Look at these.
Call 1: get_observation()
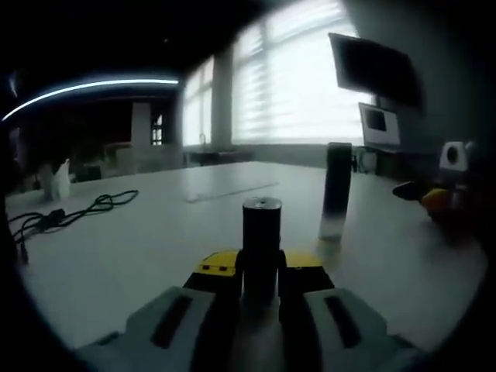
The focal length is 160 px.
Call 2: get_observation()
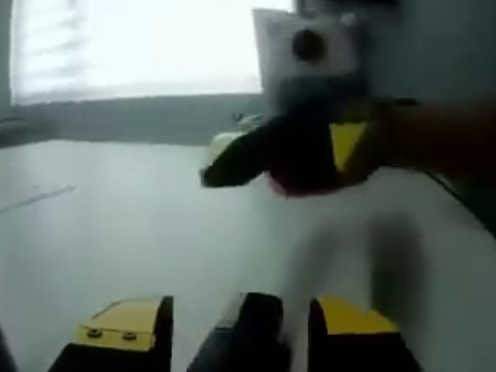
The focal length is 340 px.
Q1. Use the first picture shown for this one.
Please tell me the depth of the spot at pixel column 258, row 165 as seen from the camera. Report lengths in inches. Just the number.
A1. 40.9

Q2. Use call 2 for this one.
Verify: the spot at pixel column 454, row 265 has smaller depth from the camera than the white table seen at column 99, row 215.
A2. yep

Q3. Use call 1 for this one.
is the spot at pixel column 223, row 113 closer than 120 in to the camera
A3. yep

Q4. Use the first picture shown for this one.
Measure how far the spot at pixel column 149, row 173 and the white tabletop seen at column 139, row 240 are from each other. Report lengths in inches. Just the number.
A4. 32.2

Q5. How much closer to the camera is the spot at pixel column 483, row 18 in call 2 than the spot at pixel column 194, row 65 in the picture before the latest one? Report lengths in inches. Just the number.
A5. 85.7

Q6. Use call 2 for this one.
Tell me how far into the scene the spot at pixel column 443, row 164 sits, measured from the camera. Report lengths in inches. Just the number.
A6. 13.1

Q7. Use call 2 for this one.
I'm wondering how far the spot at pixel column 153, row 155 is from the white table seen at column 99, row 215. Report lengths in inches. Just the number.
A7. 16.3

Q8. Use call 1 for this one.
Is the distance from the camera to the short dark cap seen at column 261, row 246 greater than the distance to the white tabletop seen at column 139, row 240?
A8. nope

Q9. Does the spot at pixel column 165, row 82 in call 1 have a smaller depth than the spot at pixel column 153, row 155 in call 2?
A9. nope

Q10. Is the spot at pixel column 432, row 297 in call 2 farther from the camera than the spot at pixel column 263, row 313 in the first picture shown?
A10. yep

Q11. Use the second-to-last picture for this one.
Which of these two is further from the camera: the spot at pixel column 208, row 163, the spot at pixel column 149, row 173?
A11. spot at pixel column 208, row 163

